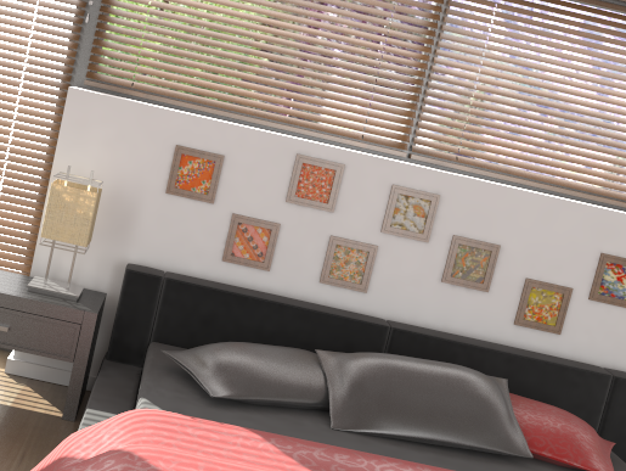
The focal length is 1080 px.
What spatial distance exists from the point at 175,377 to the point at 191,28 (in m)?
1.58

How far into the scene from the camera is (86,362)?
3.94m

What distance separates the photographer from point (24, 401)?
4.07m

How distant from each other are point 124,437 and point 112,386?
0.91m

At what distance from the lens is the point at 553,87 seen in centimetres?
473

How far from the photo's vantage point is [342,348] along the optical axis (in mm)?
4303

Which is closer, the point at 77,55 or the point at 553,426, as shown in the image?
the point at 553,426

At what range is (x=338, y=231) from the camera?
174 inches

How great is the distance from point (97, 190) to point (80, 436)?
115cm

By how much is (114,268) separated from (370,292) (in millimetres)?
1054

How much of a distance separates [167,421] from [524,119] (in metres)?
2.37

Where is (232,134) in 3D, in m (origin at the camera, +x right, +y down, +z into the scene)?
(-0.32, -0.41, 4.33)

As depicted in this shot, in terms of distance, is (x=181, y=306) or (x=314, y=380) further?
(x=181, y=306)

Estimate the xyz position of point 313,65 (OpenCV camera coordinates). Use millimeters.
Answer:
(-2, -724, 4607)

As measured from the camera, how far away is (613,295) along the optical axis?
458 cm

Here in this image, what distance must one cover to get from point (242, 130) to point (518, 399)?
4.87ft

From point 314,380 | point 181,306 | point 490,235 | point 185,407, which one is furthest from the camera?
point 490,235

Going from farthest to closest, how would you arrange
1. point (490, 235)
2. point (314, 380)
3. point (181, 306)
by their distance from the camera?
point (490, 235)
point (181, 306)
point (314, 380)

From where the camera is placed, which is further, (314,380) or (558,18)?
(558,18)

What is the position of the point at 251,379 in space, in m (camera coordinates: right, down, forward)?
(-0.21, 0.49, 3.65)

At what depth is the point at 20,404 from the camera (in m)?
4.01

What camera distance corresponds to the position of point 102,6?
449cm

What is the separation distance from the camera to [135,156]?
14.1 feet
